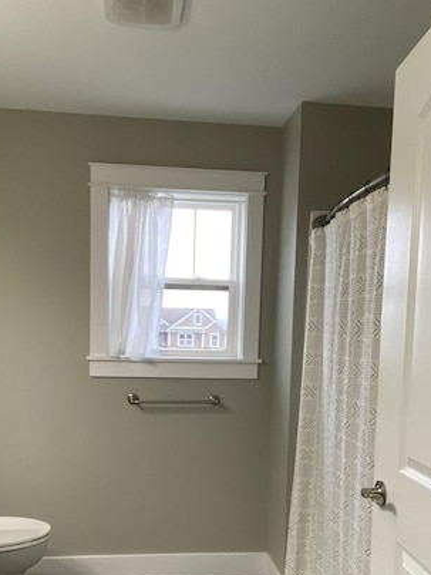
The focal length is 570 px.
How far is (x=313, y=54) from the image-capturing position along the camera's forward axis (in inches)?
93.5

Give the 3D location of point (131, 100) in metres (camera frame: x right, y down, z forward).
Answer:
(-0.39, -0.84, 2.82)

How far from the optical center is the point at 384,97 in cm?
279

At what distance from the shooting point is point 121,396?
2.91 m

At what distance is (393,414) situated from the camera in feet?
4.58

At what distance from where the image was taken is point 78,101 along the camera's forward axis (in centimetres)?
285

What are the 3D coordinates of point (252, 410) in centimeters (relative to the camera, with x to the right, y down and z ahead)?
(20, 67, 302)

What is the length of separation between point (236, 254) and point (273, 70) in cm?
94

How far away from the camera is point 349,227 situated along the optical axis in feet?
7.44

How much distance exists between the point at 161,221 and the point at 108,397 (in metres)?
0.94

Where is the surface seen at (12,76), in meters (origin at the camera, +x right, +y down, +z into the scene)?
(-0.86, -0.87, 2.57)

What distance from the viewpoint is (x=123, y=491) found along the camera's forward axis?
2870mm

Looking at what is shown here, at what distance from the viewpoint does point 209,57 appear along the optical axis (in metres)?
2.39

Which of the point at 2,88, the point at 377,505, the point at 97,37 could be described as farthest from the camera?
the point at 2,88

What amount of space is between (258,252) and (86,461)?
1.41 m

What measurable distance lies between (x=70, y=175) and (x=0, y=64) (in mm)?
617

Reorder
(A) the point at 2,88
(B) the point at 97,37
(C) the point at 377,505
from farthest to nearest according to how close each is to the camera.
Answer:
(A) the point at 2,88, (B) the point at 97,37, (C) the point at 377,505

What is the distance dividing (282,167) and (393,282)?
174cm

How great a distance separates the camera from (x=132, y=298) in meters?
2.90

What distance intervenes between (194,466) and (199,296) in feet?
2.96

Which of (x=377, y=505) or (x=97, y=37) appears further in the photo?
(x=97, y=37)

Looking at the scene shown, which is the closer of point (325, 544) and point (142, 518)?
point (325, 544)
